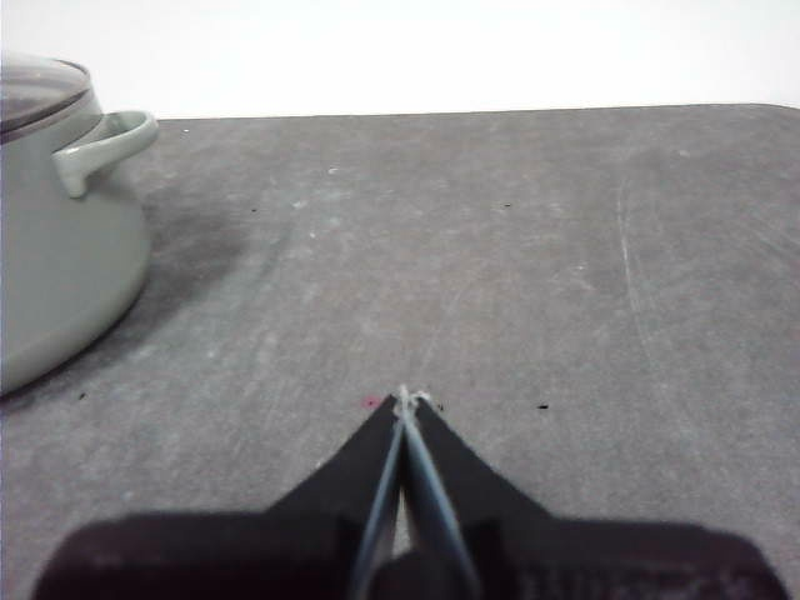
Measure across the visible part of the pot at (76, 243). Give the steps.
Physical size: about 17.5 cm
Edge pixels: (78, 66), (78, 350)
Apparent size = 350 - 66 = 284 px
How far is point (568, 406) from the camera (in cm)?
28.5
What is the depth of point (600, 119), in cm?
67.3
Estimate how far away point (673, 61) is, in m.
0.674
